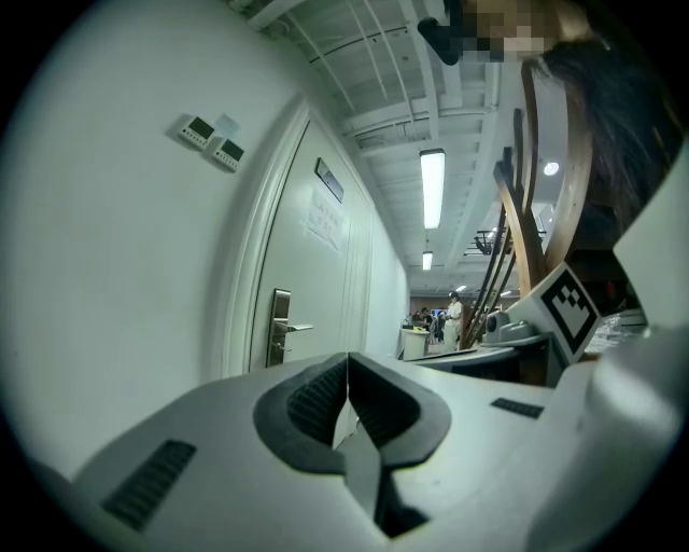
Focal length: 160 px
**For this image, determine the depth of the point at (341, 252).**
Approx. 37.6 in

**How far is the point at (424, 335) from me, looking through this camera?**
Approx. 114.8 in

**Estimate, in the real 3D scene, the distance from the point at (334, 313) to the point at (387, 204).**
Approx. 75.4 in

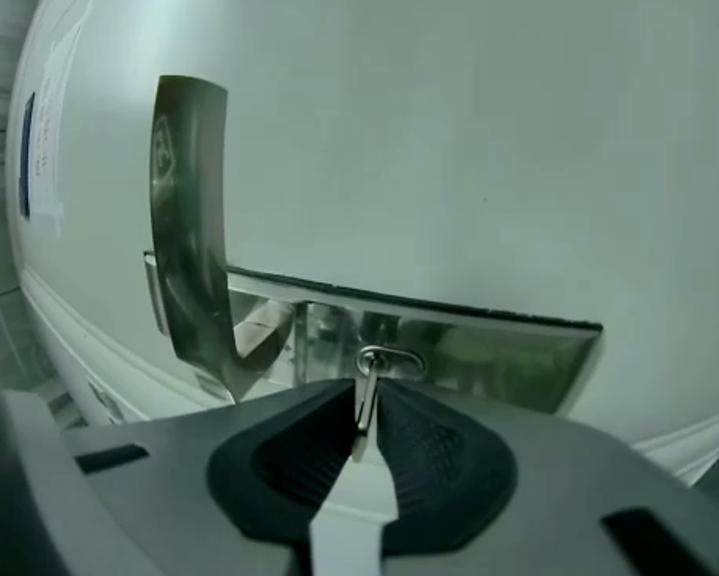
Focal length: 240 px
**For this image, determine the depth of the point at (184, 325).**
Approx. 2.9 in

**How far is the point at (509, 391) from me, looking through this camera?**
Approx. 5.1 in

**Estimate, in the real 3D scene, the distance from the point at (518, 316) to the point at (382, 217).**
Approx. 3.6 in

